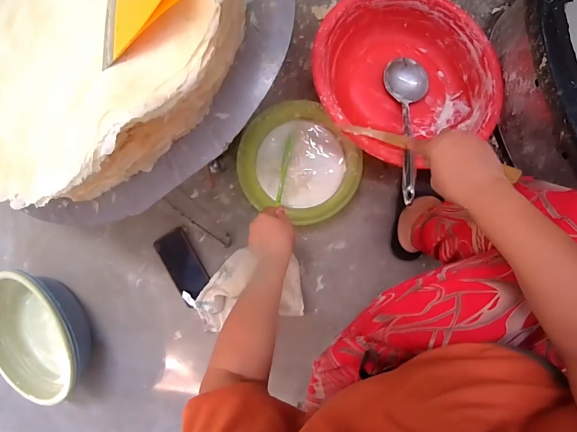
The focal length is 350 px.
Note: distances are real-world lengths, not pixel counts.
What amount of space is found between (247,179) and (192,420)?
18.09 inches

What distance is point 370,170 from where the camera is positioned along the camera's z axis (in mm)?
700

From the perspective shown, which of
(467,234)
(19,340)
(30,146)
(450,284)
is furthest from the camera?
(19,340)

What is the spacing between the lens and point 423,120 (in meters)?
0.683

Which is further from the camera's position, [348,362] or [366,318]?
[366,318]

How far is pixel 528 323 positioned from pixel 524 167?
0.419 metres

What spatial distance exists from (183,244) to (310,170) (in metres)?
0.307

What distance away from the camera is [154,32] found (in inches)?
11.37

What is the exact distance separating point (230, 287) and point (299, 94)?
0.420 metres

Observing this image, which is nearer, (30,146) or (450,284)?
(30,146)

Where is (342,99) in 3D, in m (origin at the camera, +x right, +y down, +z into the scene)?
(0.108, -0.232, 0.670)

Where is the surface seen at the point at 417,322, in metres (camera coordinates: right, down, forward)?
(0.149, 0.122, 0.374)

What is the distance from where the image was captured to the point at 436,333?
35.3 cm

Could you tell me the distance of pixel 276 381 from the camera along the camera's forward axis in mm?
725

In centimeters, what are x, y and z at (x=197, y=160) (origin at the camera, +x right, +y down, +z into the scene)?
(-11.1, -6.8, 41.6)

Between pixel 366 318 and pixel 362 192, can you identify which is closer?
pixel 366 318

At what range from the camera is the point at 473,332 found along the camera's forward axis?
330 millimetres

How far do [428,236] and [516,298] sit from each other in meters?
0.253

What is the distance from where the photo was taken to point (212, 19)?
268 millimetres

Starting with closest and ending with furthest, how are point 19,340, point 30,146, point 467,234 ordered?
point 30,146, point 467,234, point 19,340

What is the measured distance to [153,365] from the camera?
742 millimetres

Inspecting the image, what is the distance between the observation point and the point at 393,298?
1.402ft

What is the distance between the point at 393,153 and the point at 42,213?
1.850 ft
